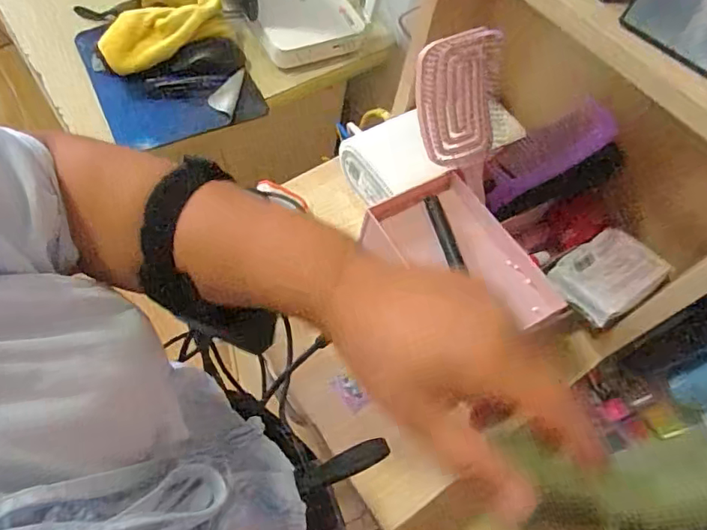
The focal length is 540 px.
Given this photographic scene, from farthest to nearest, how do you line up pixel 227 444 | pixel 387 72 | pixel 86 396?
pixel 387 72 > pixel 227 444 > pixel 86 396

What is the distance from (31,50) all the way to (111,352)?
2.505 feet

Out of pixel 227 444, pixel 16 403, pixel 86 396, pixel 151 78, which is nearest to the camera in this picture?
pixel 16 403

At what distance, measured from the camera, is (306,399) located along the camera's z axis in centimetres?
51.3

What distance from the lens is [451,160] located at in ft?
1.718

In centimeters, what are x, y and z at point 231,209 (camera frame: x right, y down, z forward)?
(-6.3, -2.8, 27.1)

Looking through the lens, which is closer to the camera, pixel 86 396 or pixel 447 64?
pixel 86 396

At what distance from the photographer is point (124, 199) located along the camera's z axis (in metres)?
0.283

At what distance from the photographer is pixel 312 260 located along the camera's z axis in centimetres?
24.9

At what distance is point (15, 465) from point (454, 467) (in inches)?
6.38

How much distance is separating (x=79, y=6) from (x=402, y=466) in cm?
78.5

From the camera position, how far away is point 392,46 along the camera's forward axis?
0.864 m

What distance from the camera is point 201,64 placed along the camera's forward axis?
74.4cm

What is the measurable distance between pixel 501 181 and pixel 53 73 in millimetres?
695

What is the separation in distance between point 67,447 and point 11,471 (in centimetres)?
2.5

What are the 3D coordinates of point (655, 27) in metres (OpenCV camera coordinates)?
(0.206, -0.164, 0.393)

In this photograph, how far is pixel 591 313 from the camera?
1.743 feet

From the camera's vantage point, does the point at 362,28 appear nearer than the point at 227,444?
No

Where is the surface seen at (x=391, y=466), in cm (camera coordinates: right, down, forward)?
(3.2, 18.0, 49.7)

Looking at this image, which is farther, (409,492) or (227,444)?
(409,492)

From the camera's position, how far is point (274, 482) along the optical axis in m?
0.336

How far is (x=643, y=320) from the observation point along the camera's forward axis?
51.4cm

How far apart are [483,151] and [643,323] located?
21.0 cm
